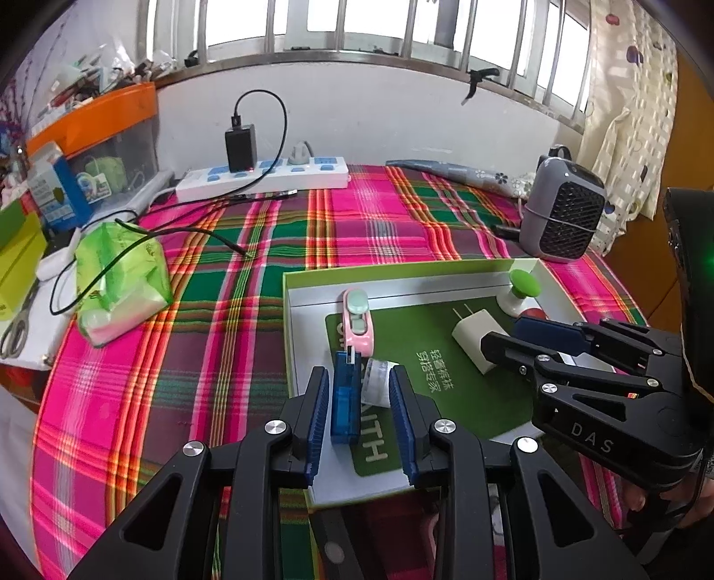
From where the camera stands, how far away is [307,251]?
0.255 metres

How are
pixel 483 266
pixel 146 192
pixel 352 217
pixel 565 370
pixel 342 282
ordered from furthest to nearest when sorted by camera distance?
pixel 146 192, pixel 352 217, pixel 483 266, pixel 342 282, pixel 565 370

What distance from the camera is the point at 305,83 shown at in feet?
1.327

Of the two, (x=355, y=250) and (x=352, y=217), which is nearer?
(x=355, y=250)

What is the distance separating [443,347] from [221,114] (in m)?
0.578

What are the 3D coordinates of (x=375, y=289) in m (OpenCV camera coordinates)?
(0.015, -0.011, 0.211)

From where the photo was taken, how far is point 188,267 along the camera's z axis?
0.760 ft

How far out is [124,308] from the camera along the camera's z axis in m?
0.156

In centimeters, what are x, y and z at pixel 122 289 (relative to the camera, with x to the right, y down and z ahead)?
(-18.3, -1.1, 15.7)

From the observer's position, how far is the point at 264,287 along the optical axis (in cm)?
21.7

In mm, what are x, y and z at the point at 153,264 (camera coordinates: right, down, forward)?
(-174, -34, 188)

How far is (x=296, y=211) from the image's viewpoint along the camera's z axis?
306mm

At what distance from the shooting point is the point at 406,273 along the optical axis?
0.674ft

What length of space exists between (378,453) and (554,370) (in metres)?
0.103

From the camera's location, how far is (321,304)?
0.210 m

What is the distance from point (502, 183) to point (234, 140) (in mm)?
425

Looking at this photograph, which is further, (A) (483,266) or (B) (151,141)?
(B) (151,141)

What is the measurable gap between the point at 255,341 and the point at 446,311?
0.491ft

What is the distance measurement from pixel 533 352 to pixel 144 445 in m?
0.241

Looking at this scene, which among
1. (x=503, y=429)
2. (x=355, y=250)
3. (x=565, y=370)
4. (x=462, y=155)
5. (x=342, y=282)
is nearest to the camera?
(x=565, y=370)

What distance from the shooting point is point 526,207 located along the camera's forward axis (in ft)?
0.868

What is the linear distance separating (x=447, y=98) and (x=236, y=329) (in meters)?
0.608

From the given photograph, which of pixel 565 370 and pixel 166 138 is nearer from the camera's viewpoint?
pixel 565 370
